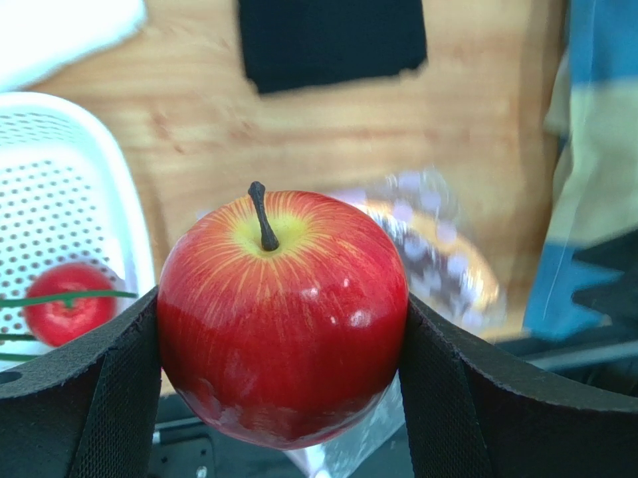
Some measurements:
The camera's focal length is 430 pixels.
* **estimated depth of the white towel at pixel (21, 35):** 0.358 meters.
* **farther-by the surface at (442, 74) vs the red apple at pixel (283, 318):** 0.442 meters.
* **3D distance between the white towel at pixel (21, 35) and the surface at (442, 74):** 0.452 meters.
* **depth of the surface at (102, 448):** 0.082 meters.
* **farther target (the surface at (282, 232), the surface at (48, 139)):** The surface at (48, 139).
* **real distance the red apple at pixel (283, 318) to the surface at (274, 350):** 0.008 meters.
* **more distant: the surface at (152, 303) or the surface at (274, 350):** The surface at (152, 303).
